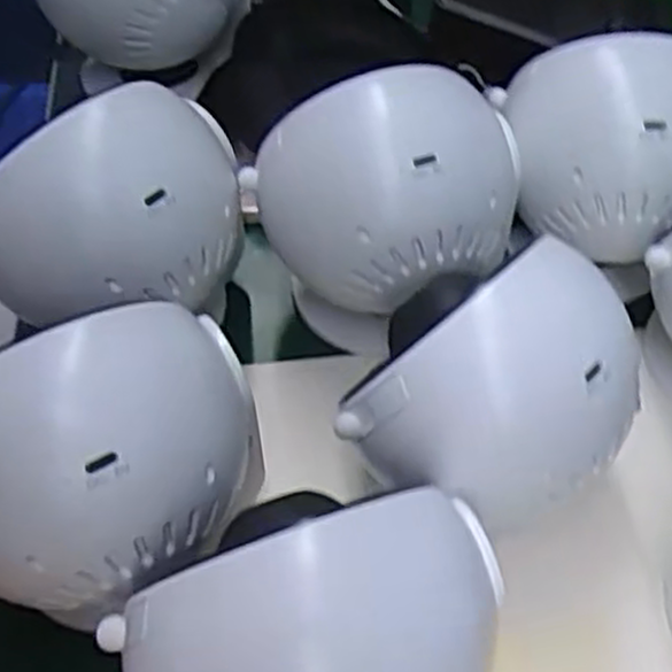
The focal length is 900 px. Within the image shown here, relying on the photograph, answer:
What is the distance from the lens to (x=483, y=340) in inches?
11.16

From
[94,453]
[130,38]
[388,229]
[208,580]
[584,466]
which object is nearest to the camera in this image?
[208,580]

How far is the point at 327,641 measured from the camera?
239 mm

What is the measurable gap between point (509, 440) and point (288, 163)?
14.1 centimetres

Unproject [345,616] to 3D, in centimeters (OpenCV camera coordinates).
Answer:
(0.3, 7.4, 24.0)

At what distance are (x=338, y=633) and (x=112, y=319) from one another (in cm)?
11.7

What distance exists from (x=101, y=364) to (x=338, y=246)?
0.118 metres

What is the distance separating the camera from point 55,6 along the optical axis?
46.7 centimetres

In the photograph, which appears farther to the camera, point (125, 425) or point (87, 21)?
point (87, 21)

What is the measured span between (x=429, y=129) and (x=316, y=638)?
0.620 ft

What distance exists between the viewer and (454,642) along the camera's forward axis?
0.256 m

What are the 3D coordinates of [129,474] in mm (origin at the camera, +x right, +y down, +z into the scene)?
(-60, 40, 266)

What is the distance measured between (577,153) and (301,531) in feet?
0.690

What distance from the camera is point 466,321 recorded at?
282mm

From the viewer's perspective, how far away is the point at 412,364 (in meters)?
0.286

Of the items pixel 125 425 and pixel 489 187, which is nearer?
pixel 125 425

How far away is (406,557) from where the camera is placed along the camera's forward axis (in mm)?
249

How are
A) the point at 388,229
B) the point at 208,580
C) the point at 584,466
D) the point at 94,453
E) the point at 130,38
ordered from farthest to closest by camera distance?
the point at 130,38 > the point at 388,229 > the point at 584,466 > the point at 94,453 > the point at 208,580

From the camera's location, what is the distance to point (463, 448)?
0.297 metres

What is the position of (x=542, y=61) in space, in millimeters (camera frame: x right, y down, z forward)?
(90, -119, 383)

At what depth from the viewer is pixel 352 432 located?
308 millimetres

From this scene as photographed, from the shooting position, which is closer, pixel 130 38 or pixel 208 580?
pixel 208 580
